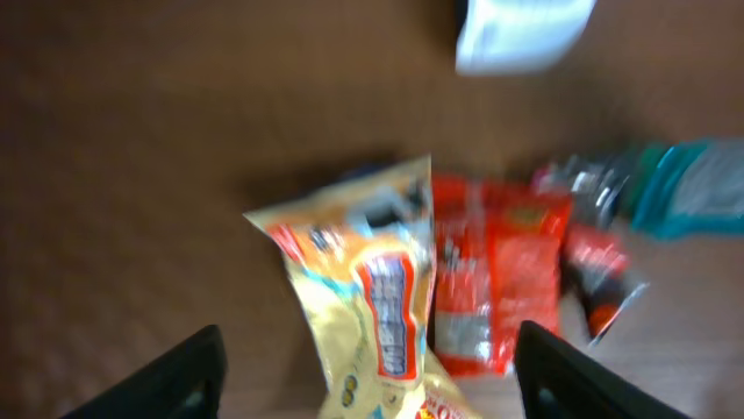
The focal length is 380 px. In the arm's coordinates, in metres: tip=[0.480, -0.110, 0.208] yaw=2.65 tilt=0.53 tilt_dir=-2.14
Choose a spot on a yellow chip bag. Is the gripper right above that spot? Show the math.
Yellow chip bag: pixel (352, 233)
Where the gripper would land: (360, 275)
Gap right in the image ≈ -0.005 m
Gap up in the image ≈ 0.029 m
Image right, in the arm's axes = (cos(yaw), sin(yaw)) = (cos(2.65), sin(2.65)) = (-0.882, 0.472)
Image up, in the arm's axes = (-sin(yaw), cos(yaw)) = (-0.472, -0.882)
Move = gap right · image right + gap up · image up = -0.005 · (-0.882, 0.472) + 0.029 · (-0.472, -0.882) = (-0.009, -0.028) m
New position = tip + move = (0.480, -0.110) + (-0.009, -0.028) = (0.471, -0.138) m
Distance to move = √((-0.009)² + (-0.028)²) = 0.029 m
Lined up (within 0.02 m)? 0.029 ≥ 0.02, so no
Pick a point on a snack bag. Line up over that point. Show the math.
Snack bag: pixel (500, 221)
Where the gripper would land: (360, 275)
Gap right in the image ≈ 0.101 m
Gap up in the image ≈ 0.038 m
Image right, in the arm's axes = (cos(yaw), sin(yaw)) = (cos(2.65), sin(2.65)) = (-0.882, 0.472)
Image up, in the arm's axes = (-sin(yaw), cos(yaw)) = (-0.472, -0.882)
Move = gap right · image right + gap up · image up = 0.101 · (-0.882, 0.472) + 0.038 · (-0.472, -0.882) = (-0.107, 0.014) m
New position = tip + move = (0.480, -0.110) + (-0.107, 0.014) = (0.373, -0.096) m
Distance to move = √((-0.107)² + 0.014²) = 0.108 m
Already lined up (within 0.02 m)? 0.108 ≥ 0.02, so no
